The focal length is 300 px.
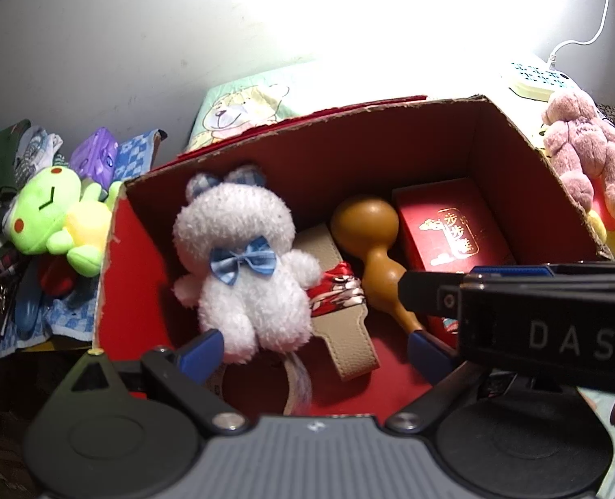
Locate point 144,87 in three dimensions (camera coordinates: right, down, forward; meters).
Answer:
(-0.343, -0.340, 0.496)

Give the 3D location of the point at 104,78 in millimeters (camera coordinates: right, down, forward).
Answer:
(-425, -359, 447)

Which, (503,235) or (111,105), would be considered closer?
(503,235)

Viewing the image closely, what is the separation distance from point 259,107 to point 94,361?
1.478 feet

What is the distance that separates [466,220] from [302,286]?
0.14 metres

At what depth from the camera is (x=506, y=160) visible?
0.18 meters

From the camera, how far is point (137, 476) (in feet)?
0.12

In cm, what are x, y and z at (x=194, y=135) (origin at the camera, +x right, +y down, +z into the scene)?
(-18.4, -18.5, 44.1)

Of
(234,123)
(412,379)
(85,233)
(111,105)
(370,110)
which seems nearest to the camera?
(370,110)

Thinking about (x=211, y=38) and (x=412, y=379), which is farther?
(x=211, y=38)

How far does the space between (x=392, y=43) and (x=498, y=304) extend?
61.9cm

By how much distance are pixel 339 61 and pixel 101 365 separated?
59.4 cm

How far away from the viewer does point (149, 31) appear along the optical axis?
0.40 metres

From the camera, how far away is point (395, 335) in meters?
0.23

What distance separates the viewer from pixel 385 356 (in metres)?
0.22

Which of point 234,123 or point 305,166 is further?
point 234,123

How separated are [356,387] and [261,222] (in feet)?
0.47

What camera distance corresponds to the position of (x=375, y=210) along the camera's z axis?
0.23 meters

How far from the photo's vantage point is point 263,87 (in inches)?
18.46

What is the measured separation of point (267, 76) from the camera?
0.51 m

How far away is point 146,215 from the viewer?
21.5 centimetres

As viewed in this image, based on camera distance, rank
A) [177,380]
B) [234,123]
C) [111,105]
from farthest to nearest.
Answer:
1. [111,105]
2. [234,123]
3. [177,380]

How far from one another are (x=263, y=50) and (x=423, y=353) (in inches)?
22.90
